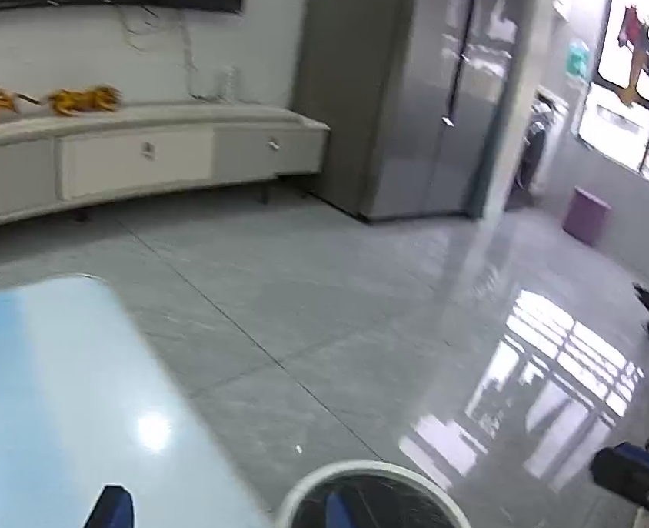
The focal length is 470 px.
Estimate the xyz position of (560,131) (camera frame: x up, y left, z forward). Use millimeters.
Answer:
(1133, -1891, 3344)

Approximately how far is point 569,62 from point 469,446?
11.336 ft

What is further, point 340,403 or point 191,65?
point 191,65

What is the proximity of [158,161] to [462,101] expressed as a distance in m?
1.462

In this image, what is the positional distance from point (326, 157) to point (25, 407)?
201.3cm

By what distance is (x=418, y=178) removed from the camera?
221.6 centimetres

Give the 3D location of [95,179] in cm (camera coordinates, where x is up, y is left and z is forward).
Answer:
(31.8, 75.3, 146.3)

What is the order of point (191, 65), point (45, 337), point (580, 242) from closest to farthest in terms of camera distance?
point (45, 337) < point (191, 65) < point (580, 242)

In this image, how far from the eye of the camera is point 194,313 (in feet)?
3.998

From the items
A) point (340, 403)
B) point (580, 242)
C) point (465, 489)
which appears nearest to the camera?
point (465, 489)

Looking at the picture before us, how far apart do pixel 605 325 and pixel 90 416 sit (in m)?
2.261

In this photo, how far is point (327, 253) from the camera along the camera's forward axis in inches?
69.15

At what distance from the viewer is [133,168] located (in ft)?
5.077

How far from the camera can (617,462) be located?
0.592ft

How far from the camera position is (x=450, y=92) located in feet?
6.842

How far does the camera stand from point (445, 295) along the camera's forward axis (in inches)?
66.61

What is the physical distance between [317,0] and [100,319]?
210.7 centimetres

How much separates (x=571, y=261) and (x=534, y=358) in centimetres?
149.9

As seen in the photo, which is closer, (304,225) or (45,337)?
(45,337)

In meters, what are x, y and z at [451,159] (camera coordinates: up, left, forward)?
(0.551, -0.660, 2.343)

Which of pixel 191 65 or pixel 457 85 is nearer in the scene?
pixel 191 65

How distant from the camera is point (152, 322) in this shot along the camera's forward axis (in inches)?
44.82

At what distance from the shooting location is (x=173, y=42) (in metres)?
1.716
